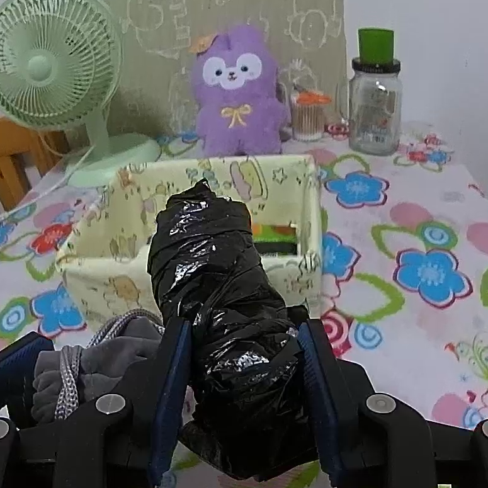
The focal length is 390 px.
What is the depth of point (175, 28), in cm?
59.9
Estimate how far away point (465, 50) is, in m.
0.56
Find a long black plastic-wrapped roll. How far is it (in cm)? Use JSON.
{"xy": [249, 427], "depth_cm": 10.1}
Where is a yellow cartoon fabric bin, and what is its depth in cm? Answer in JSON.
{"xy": [113, 288], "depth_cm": 26.9}
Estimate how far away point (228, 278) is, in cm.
13.4
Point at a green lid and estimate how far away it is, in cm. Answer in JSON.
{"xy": [374, 41], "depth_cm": 46.7}
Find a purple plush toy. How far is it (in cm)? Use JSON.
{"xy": [242, 114], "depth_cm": 55.1}
